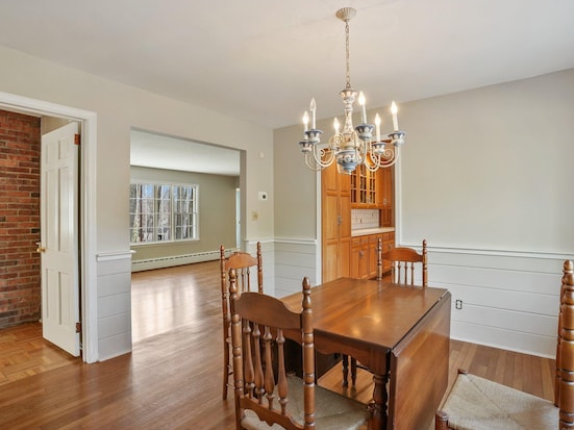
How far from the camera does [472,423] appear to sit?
129cm

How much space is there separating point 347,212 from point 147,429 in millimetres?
3640

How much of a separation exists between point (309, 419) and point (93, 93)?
2.96 metres

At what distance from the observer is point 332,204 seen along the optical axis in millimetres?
4471

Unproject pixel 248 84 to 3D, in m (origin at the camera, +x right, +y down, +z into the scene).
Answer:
(-0.36, -1.21, 3.02)

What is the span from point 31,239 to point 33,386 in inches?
79.0

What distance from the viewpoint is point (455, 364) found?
8.93 feet

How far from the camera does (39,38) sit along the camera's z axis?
2193mm

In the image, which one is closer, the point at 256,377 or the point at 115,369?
the point at 256,377

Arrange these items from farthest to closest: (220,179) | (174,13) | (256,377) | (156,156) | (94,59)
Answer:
(220,179)
(156,156)
(94,59)
(174,13)
(256,377)

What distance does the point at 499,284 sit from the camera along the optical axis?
3.07m

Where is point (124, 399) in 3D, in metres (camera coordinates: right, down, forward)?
(-1.11, 1.26, 2.23)

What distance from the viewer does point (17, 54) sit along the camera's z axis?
93.0 inches

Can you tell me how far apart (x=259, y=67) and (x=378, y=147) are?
1295 mm

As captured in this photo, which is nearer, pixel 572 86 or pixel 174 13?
pixel 174 13

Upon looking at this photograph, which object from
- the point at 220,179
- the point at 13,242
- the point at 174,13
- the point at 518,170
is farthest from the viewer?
the point at 220,179

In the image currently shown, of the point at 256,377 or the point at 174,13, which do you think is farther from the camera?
the point at 174,13

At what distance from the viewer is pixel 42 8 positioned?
1.87m

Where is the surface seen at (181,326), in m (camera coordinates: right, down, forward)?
(-1.19, 1.26, 3.70)

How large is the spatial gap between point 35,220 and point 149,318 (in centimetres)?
175

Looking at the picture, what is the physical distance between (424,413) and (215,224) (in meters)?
7.72

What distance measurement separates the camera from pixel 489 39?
7.35 ft

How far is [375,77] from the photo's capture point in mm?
2858
